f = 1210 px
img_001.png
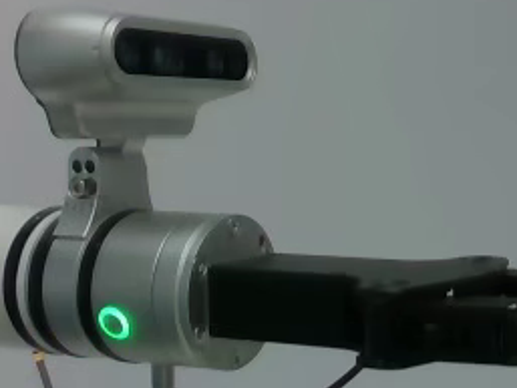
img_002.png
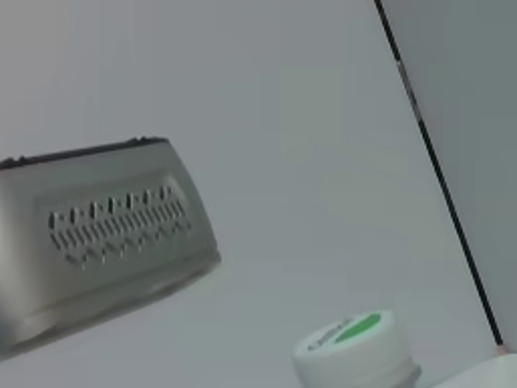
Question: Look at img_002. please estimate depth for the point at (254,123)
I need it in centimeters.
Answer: 84.5

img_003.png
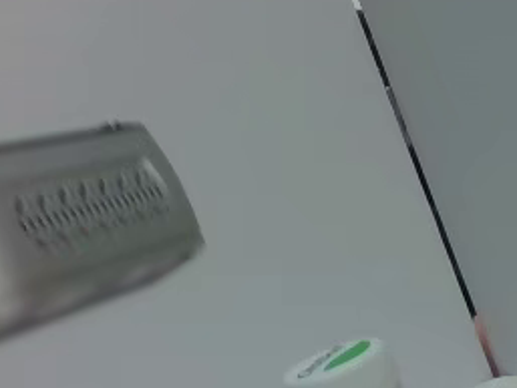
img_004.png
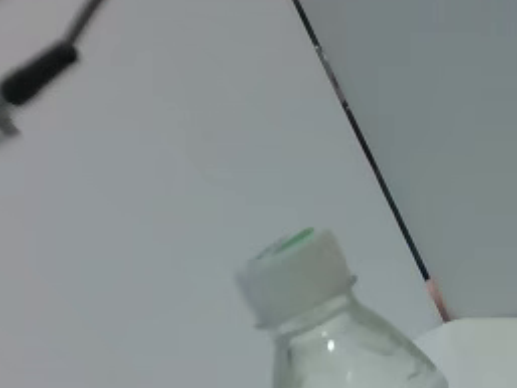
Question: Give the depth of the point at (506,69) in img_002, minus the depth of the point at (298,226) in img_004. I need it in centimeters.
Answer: -13.8

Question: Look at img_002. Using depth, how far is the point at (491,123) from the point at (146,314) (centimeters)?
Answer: 26.3

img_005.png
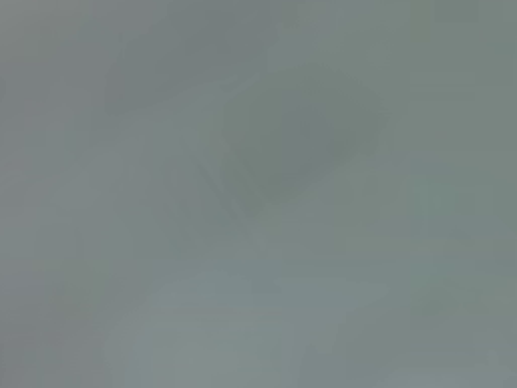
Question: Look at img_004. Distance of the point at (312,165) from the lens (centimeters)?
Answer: 89.6

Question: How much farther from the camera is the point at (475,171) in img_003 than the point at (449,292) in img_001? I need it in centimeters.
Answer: 43.0

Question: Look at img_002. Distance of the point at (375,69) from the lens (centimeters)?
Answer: 86.8

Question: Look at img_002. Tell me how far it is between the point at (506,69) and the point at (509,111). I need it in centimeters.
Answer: 2.9

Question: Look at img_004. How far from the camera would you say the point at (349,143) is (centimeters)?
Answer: 90.6

